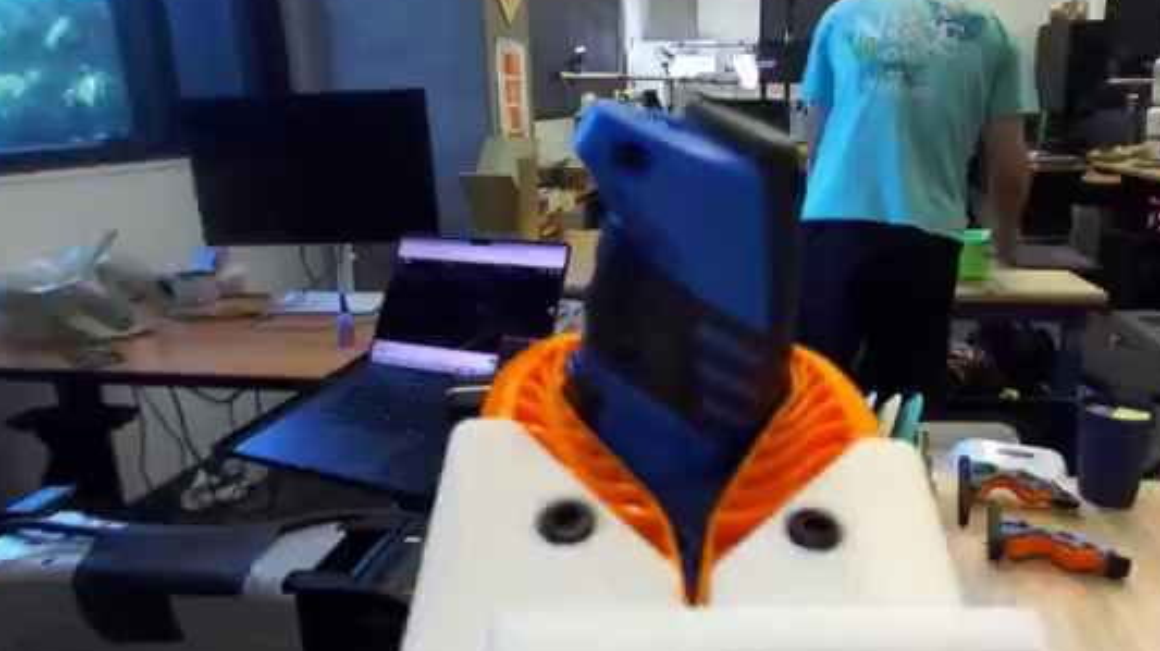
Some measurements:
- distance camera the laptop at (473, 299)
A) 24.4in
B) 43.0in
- B) 43.0in
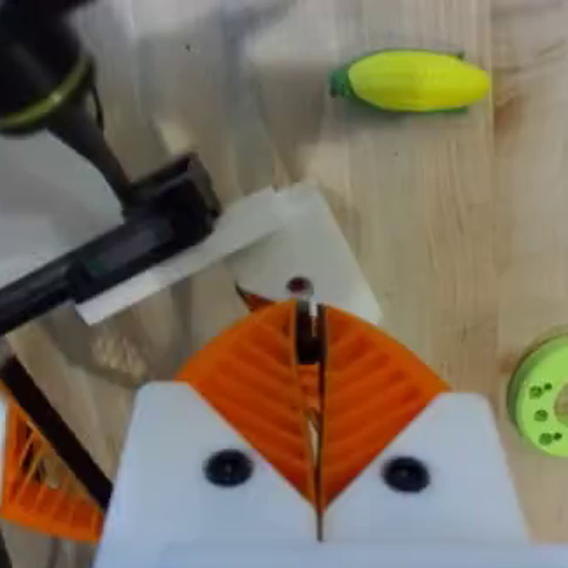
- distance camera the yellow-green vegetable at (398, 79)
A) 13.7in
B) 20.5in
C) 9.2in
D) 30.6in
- A) 13.7in
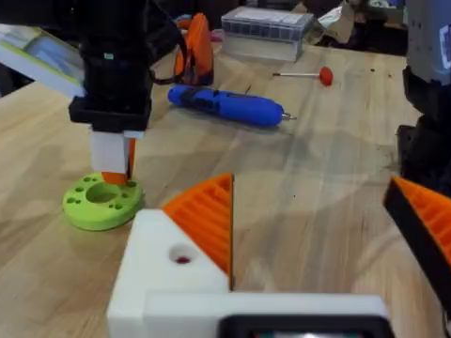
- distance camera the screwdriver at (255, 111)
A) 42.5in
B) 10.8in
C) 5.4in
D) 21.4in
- D) 21.4in
